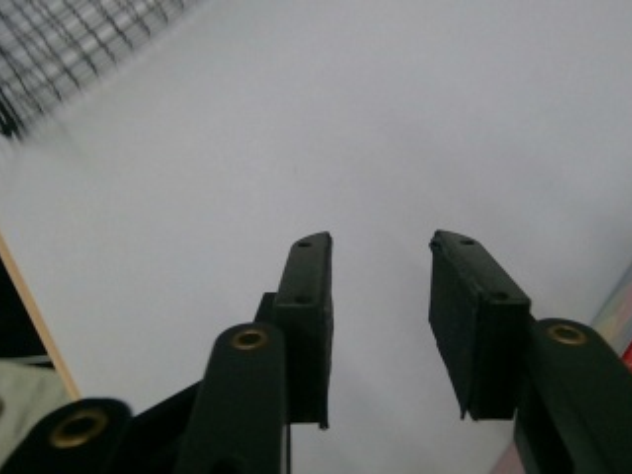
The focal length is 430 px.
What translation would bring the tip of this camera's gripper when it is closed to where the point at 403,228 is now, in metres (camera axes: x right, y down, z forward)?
(0.025, -0.011, 0.088)

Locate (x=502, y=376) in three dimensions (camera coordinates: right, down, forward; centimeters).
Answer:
(3.4, 2.5, 7.5)

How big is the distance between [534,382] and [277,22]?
25.4 centimetres

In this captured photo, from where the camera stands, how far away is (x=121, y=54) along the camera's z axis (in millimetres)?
273

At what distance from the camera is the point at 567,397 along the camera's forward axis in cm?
5.5

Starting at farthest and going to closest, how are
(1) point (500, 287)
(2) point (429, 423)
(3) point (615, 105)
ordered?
(3) point (615, 105) > (2) point (429, 423) > (1) point (500, 287)

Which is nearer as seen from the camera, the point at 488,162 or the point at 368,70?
the point at 488,162

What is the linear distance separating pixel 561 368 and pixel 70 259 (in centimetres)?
23.2

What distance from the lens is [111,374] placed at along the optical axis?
20.2 centimetres

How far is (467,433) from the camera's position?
0.541ft

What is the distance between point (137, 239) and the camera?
8.83 inches

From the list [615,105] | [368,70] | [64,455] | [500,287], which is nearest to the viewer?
[64,455]

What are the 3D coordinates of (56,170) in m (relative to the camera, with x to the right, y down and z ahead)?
(-0.144, -0.037, 0.250)

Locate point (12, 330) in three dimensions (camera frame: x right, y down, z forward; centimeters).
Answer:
(-14.8, 4.6, 22.0)

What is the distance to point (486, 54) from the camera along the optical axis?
22.3 cm

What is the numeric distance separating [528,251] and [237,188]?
14.3cm

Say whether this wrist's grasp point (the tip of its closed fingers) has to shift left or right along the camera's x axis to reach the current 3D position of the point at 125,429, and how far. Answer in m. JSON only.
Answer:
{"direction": "left", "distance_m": 0.042}

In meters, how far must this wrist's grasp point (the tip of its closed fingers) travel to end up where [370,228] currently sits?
0.093

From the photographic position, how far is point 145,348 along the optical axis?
0.203 metres

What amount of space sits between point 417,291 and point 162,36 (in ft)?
0.729

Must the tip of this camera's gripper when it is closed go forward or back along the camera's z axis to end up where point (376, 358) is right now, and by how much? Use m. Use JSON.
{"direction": "forward", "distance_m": 0.070}

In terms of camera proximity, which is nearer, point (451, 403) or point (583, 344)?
point (583, 344)

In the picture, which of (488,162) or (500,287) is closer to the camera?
(500,287)

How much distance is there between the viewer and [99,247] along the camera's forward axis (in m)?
0.227

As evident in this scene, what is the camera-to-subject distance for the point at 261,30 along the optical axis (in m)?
0.261

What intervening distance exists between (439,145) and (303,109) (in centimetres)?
7.6

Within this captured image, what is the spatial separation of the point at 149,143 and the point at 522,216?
7.84 inches
